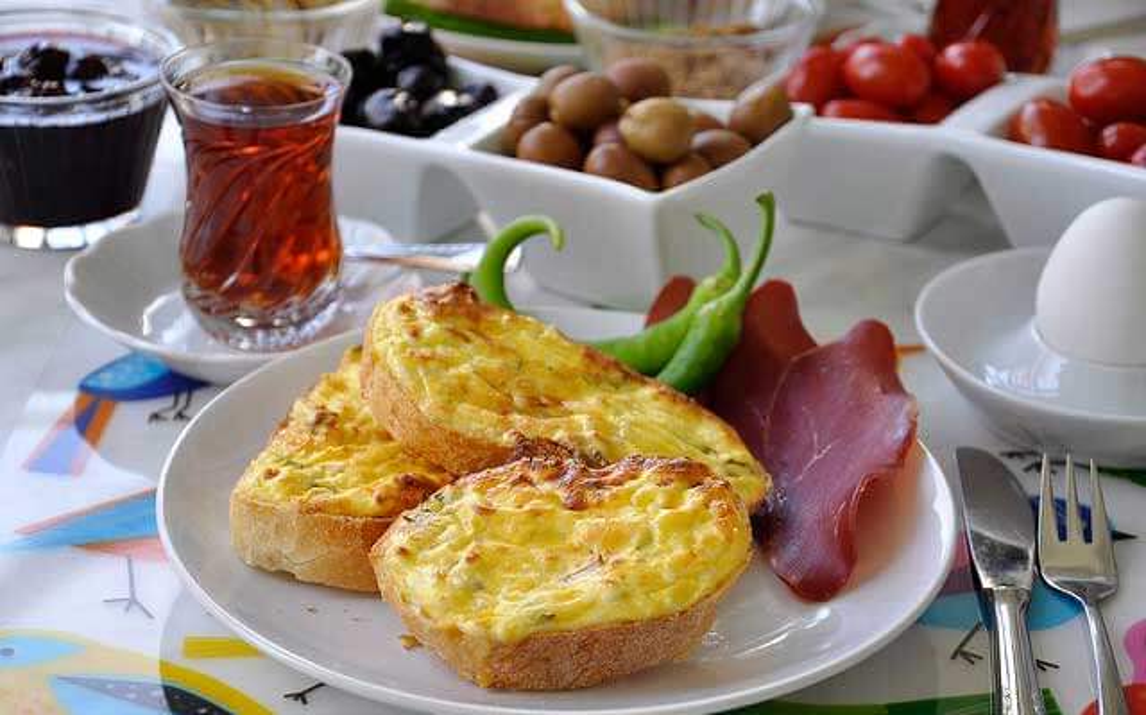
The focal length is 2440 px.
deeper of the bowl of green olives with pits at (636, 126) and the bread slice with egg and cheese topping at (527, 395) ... bowl of green olives with pits
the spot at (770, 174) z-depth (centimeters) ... 81.7
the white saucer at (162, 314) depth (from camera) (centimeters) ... 78.2
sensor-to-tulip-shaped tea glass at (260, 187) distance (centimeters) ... 75.0
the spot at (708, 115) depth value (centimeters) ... 83.7
